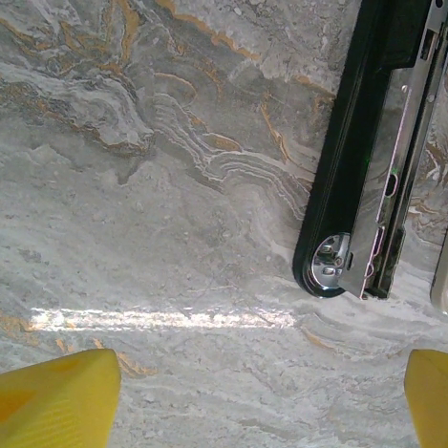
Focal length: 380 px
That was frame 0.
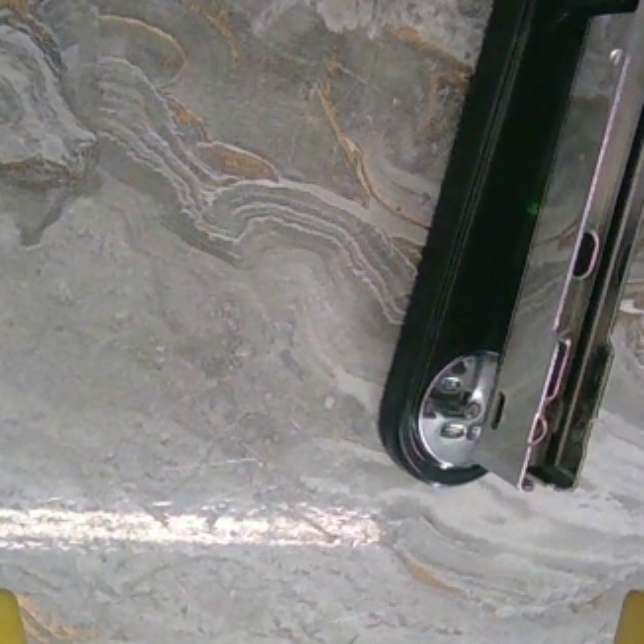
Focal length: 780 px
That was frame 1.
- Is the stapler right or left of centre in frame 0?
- right
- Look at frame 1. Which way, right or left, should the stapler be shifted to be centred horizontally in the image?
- left
